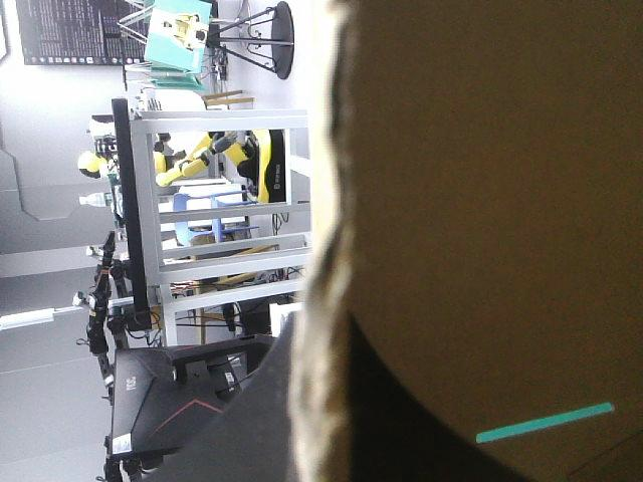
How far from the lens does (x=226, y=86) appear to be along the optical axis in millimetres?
5117

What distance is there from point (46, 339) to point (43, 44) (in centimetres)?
245.6

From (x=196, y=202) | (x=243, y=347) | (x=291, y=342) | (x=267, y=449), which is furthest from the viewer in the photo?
(x=196, y=202)

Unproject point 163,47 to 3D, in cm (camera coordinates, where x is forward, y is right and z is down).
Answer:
(365.8, -112.5, -123.5)

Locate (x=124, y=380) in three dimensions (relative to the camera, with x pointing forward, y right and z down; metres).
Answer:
(1.952, -0.752, 0.640)

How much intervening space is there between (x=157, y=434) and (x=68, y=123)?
361.0 cm

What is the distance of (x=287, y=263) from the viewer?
3.009 metres

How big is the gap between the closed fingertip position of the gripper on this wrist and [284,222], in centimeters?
444.4

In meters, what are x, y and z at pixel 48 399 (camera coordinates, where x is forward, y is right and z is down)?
(3.652, -1.951, 1.334)

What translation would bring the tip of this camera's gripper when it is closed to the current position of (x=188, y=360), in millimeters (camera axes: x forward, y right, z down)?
(2068, -566, 605)

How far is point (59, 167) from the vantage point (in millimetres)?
4532

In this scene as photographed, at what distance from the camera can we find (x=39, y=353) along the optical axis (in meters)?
3.921

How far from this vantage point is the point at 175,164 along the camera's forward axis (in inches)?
192.33

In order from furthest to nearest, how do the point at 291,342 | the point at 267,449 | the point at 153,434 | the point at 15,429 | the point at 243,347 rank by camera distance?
the point at 15,429
the point at 243,347
the point at 153,434
the point at 291,342
the point at 267,449

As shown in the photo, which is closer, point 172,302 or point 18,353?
point 172,302

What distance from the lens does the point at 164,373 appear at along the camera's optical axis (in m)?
2.062

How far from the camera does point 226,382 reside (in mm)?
2088

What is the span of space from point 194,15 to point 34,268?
2.855 m

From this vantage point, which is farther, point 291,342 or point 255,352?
point 255,352

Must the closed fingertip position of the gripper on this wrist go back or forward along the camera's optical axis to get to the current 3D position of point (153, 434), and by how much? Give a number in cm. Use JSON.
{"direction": "forward", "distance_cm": 152.3}

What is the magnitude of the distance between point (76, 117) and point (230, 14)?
1.687m

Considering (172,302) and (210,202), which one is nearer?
(172,302)

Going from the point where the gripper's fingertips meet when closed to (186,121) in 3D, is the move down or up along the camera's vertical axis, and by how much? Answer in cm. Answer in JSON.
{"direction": "up", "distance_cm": 42.3}

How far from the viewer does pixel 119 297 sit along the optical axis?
81.04 inches

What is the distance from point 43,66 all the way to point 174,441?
12.517 ft

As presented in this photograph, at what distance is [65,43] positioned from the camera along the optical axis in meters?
4.257

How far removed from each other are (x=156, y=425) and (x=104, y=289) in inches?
22.45
